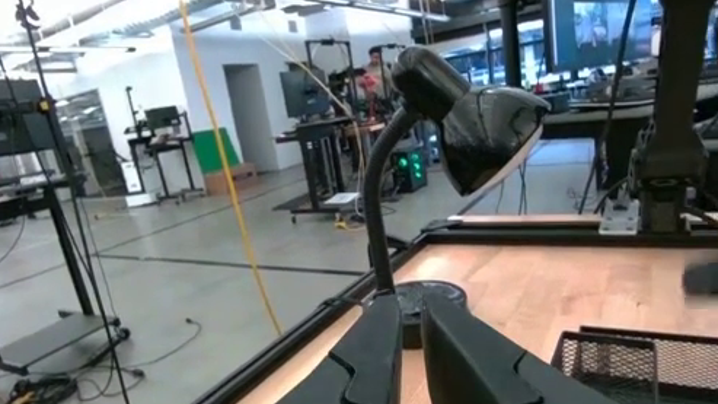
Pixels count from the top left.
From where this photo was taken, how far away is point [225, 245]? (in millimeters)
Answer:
4273 mm
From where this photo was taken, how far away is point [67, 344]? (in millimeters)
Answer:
2439 mm
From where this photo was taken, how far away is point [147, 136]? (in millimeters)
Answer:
5893 mm
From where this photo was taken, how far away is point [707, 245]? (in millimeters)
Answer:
627 mm
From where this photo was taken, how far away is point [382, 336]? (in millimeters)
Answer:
81 mm
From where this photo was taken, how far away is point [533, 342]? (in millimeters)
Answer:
472 mm
